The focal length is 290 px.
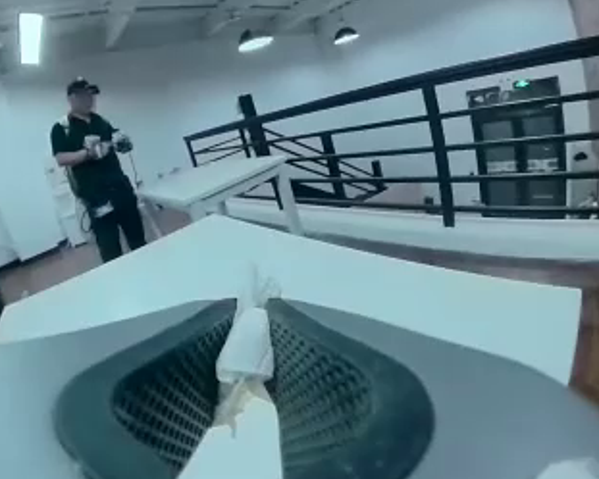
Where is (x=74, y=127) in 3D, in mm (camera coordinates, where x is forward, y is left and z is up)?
(1458, 1471, 657)

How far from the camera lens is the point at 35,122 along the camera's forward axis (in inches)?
101.29

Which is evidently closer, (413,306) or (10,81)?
(413,306)

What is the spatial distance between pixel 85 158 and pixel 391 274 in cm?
189.3

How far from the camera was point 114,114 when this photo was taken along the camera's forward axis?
3238 mm

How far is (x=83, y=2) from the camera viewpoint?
1961 millimetres

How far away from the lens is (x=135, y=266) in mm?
592

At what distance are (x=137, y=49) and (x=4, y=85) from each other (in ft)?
6.319

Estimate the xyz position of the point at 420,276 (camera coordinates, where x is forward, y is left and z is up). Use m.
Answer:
(0.364, -0.149, -0.049)

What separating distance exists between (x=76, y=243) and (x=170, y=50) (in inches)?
124.73

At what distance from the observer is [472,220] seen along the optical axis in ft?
5.037

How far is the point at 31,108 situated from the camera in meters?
2.482

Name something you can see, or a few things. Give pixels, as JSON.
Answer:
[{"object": "small crumpled white tissue", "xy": [245, 349]}]

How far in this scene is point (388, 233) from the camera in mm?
1751

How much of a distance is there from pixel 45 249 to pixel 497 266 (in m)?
4.695

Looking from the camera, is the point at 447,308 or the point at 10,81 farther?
the point at 10,81

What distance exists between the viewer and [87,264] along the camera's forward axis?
111.03 inches

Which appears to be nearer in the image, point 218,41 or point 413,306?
point 413,306
